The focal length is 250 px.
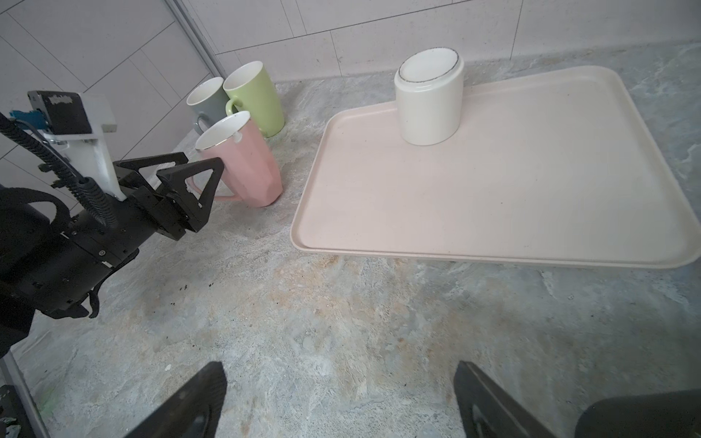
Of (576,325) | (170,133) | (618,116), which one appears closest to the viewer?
(576,325)

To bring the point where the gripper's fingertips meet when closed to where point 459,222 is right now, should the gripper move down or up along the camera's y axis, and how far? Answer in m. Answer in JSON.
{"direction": "up", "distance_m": 0.061}

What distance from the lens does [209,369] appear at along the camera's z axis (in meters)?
0.09

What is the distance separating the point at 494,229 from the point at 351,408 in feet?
0.73

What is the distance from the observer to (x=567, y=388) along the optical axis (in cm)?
18.6

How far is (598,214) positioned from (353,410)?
29.4 centimetres

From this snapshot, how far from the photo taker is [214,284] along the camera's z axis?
36.0 centimetres

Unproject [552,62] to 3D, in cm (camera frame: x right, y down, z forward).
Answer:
(32.8, -24.4, 37.7)

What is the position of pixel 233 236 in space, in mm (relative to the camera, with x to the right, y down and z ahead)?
(-173, 6, 401)

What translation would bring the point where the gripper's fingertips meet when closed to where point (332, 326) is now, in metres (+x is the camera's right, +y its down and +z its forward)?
(-0.009, 0.047, 0.176)

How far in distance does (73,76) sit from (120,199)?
523 mm

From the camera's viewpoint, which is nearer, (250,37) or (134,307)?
(134,307)

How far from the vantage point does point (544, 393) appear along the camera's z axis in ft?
0.62

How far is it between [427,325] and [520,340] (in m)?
0.07

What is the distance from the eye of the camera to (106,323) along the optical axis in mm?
393

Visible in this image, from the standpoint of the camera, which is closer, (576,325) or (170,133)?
(576,325)

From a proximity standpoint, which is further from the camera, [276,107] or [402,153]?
[276,107]

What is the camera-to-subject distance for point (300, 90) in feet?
1.98

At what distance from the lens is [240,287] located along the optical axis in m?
0.34

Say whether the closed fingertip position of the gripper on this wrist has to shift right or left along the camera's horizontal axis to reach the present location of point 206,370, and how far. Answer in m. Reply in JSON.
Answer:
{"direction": "left", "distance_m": 0.048}

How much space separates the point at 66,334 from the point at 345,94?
0.65m

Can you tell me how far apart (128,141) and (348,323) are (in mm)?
721

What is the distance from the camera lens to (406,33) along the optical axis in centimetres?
45.0

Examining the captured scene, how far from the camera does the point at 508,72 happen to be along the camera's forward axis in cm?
39.1

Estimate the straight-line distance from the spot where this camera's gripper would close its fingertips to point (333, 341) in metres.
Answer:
0.18

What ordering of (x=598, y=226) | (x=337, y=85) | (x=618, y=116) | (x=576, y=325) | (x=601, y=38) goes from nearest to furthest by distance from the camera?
1. (x=576, y=325)
2. (x=598, y=226)
3. (x=618, y=116)
4. (x=601, y=38)
5. (x=337, y=85)

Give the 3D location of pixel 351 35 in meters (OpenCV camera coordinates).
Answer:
(0.024, -0.366, 0.488)
